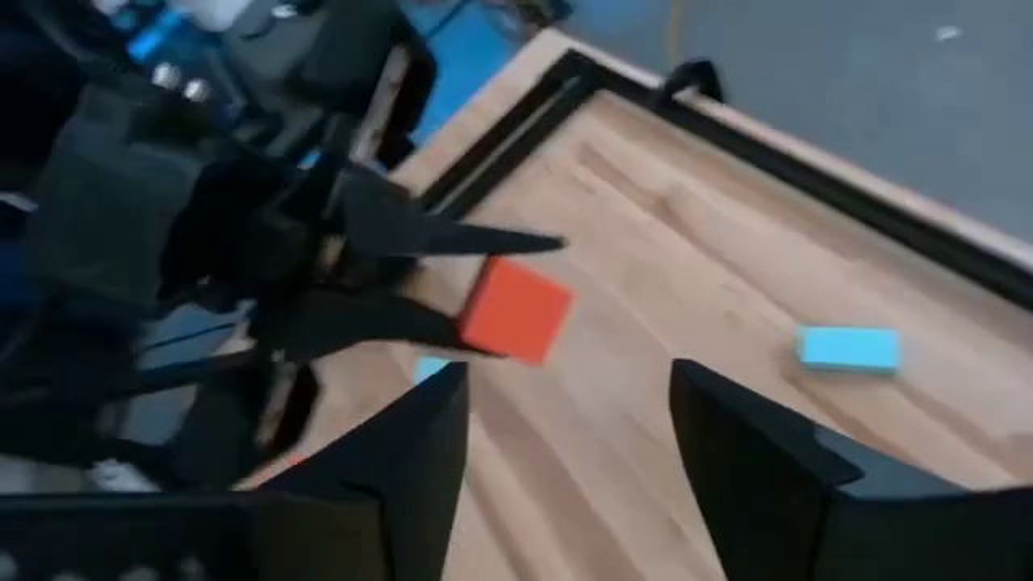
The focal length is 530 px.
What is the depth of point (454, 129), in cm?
75.0
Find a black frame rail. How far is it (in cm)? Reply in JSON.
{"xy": [575, 78], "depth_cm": 66.4}
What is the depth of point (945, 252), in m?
0.389
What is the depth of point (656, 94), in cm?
57.8
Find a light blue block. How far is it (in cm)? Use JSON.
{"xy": [836, 347], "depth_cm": 38.7}
